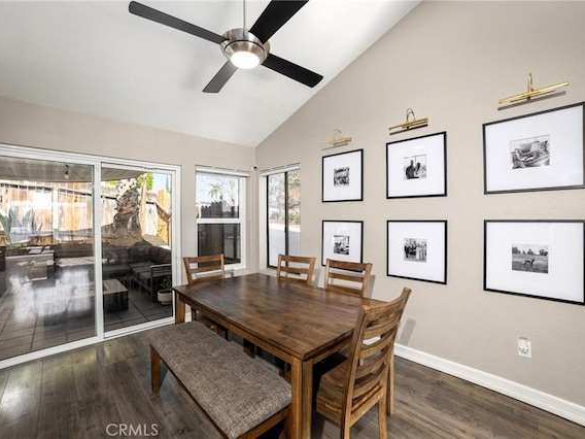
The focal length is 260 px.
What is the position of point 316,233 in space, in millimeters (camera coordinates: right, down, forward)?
(311, 175, 3343)

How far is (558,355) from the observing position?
181cm

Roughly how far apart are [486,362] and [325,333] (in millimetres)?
1603

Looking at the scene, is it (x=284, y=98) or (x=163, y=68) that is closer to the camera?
(x=163, y=68)

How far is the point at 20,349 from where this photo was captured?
2.53 meters

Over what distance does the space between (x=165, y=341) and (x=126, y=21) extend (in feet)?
7.90

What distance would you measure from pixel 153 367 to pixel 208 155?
8.65 ft

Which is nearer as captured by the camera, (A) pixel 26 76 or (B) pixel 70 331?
(A) pixel 26 76

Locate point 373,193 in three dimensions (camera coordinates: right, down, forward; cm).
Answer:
(85, -28, 278)

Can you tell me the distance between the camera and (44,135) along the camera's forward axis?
256cm

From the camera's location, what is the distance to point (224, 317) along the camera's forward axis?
168 cm

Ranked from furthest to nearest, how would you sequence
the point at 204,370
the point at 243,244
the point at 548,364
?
1. the point at 243,244
2. the point at 548,364
3. the point at 204,370

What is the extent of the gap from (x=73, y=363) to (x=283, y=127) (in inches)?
139

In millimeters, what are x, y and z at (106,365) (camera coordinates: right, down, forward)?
(-1722, 1352, 2458)

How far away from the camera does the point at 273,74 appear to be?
2.84m

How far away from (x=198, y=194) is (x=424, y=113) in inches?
116

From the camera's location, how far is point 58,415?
1836 millimetres

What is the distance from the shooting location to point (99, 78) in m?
2.43

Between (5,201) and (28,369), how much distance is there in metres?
1.56

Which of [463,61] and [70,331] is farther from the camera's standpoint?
[70,331]

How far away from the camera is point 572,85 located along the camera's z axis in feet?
5.70

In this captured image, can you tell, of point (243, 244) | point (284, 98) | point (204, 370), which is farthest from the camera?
point (243, 244)

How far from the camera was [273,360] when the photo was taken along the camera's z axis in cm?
258
